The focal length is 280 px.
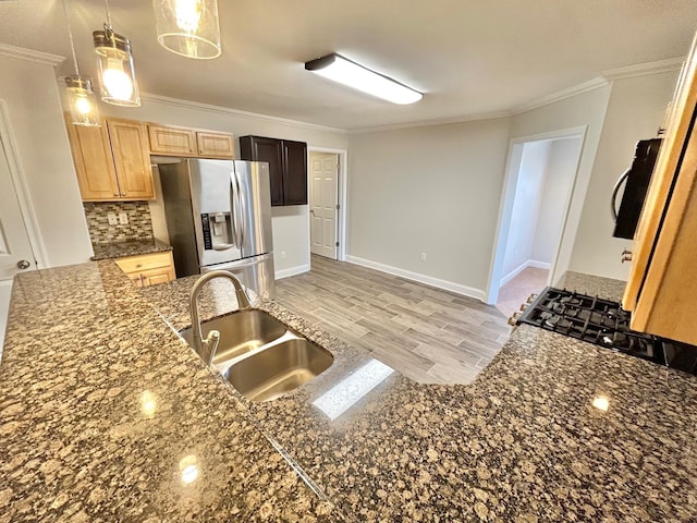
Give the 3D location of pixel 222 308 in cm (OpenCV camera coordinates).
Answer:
(-65, 25, 144)

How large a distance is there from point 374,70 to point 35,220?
113 inches

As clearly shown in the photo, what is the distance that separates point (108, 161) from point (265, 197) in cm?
146

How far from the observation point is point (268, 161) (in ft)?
12.7

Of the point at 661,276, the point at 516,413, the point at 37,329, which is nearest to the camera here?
the point at 661,276

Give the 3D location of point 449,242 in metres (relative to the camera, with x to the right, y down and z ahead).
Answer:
(1.50, -0.28, 4.13)

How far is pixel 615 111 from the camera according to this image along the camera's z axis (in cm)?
216

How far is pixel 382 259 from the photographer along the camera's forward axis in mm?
5039

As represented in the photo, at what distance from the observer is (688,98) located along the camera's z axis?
18.1 inches

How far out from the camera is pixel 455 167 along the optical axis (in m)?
3.87

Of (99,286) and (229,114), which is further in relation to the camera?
(229,114)

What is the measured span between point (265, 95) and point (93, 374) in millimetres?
2947

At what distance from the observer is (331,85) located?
2.50m

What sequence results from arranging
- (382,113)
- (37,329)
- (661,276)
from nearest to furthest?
1. (661,276)
2. (37,329)
3. (382,113)

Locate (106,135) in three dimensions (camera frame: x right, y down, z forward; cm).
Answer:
(-220, -114, 251)

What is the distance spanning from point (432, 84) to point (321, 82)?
977mm

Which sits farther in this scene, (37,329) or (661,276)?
(37,329)

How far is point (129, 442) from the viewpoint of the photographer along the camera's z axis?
1.82ft

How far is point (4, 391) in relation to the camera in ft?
2.27

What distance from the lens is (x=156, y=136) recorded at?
9.28 feet

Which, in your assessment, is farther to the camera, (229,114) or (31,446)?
(229,114)

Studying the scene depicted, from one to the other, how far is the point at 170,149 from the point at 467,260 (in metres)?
3.92

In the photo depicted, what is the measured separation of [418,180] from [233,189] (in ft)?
8.83
